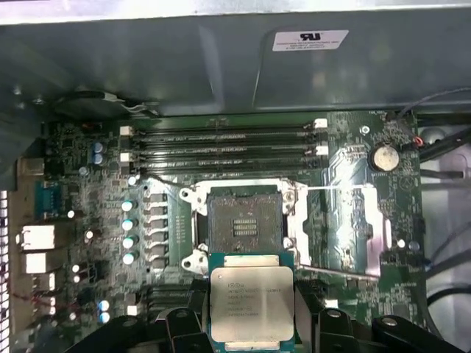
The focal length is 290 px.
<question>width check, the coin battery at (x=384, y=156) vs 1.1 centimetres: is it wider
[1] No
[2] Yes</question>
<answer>2</answer>
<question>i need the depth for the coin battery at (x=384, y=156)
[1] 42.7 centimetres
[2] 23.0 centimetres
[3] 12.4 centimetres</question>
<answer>2</answer>
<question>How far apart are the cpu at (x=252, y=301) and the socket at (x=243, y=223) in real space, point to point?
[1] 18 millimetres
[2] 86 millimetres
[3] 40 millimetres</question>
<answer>2</answer>
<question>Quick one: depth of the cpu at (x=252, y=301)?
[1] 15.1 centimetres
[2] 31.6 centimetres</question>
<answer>1</answer>
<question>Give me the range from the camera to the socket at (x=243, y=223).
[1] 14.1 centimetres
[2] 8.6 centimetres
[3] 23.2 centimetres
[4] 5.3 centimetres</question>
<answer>3</answer>
